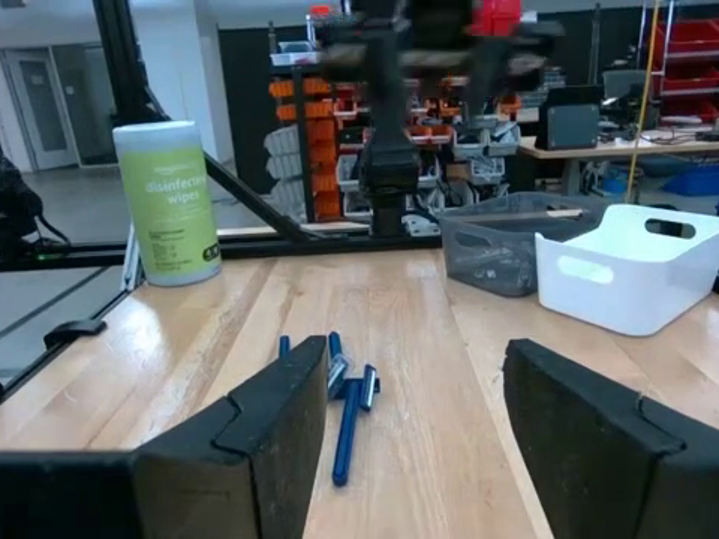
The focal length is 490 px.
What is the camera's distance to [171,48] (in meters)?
4.260

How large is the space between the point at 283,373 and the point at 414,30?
345 mm

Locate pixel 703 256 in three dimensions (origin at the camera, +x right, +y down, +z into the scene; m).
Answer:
(0.350, -0.013, 0.486)

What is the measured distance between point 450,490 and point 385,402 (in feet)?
0.339

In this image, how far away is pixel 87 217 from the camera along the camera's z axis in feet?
11.851

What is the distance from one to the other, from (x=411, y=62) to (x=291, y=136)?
252.4 centimetres

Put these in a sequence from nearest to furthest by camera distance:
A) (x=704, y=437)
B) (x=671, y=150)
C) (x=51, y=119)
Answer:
1. (x=704, y=437)
2. (x=671, y=150)
3. (x=51, y=119)

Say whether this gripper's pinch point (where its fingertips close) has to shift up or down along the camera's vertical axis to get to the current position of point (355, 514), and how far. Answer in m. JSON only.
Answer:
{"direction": "down", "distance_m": 0.131}

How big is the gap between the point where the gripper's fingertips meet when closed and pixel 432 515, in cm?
22.4

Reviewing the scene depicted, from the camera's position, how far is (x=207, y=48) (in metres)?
4.261

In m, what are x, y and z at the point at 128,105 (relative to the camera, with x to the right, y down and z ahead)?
(-0.329, -0.234, 0.693)

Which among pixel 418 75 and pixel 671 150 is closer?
pixel 418 75

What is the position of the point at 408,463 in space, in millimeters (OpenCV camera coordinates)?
(33, 133, 331)

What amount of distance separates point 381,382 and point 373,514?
0.139 meters

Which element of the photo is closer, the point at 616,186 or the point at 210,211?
the point at 210,211

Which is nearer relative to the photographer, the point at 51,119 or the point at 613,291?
the point at 613,291

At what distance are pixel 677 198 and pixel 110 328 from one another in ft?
12.309

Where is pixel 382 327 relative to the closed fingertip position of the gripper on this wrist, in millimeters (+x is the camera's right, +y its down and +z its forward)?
(13, 43, 411)

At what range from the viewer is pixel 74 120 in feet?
16.399

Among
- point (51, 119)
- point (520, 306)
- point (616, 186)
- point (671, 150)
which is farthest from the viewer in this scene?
point (51, 119)

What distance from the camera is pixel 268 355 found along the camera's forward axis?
48.0 centimetres

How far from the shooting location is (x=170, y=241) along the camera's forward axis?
2.086 ft

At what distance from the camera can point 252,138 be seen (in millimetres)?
4164

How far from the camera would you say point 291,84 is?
8.636ft

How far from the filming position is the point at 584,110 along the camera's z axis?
2.218 metres

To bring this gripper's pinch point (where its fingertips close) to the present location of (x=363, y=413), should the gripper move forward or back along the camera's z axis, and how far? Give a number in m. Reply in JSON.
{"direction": "forward", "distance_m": 0.276}

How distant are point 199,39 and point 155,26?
39.6 centimetres
